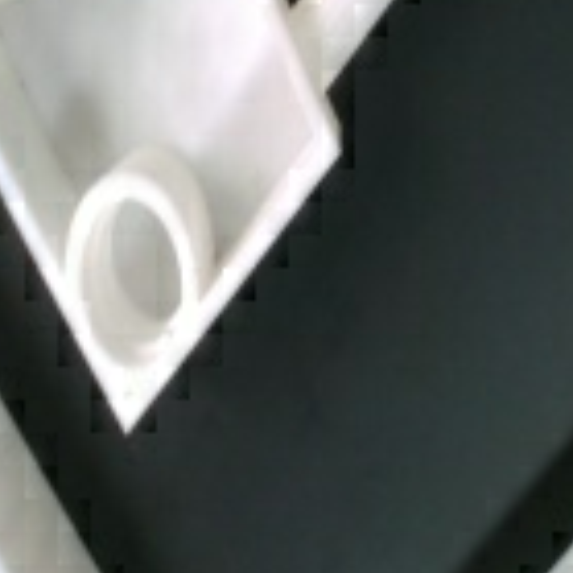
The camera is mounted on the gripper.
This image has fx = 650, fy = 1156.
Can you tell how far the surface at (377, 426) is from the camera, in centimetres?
I'd say 20.6cm.
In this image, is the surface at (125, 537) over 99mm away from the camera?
yes
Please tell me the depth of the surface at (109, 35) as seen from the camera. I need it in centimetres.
It's about 19.1cm away.
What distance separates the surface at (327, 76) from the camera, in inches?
6.8in from the camera.
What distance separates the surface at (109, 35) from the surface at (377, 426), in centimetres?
That's roughly 10.2cm.
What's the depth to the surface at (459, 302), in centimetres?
Estimated at 19.8cm.
